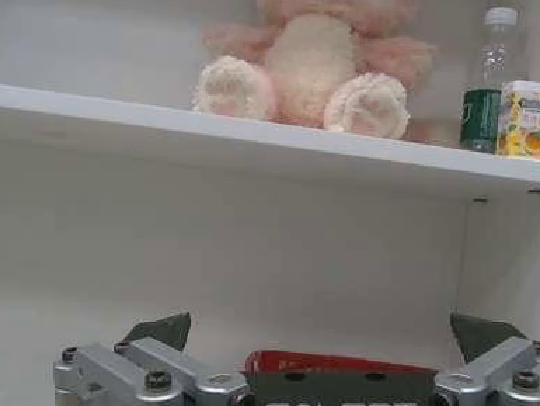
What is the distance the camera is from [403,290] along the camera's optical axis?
69.3 cm

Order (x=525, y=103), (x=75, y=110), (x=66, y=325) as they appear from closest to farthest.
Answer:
(x=75, y=110)
(x=525, y=103)
(x=66, y=325)

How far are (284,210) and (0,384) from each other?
40.2cm

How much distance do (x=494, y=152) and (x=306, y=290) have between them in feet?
0.92

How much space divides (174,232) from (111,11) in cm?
29.1

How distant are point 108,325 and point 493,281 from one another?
1.497ft

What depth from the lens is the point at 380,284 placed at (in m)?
0.69

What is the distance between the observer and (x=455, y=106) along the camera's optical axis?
2.301 feet

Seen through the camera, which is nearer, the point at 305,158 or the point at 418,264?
the point at 305,158

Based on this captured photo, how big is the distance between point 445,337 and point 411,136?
26.1 centimetres

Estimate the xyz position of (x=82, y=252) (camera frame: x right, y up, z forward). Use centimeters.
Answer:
(-23.0, -6.0, 68.7)

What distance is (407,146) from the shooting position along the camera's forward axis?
1.505ft

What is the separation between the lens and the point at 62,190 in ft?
2.27

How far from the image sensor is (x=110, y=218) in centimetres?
69.0

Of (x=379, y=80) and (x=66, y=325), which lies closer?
(x=379, y=80)

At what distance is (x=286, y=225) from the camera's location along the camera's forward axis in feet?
2.28

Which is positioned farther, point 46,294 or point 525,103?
point 46,294

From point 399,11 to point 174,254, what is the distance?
0.39 metres

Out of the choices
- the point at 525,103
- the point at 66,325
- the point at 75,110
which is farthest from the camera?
the point at 66,325

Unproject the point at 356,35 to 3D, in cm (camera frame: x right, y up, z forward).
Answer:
(9.6, 18.4, 59.9)

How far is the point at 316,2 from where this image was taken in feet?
1.94

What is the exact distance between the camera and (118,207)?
2.266ft

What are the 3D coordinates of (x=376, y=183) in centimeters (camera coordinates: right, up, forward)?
(12.1, 2.2, 62.0)
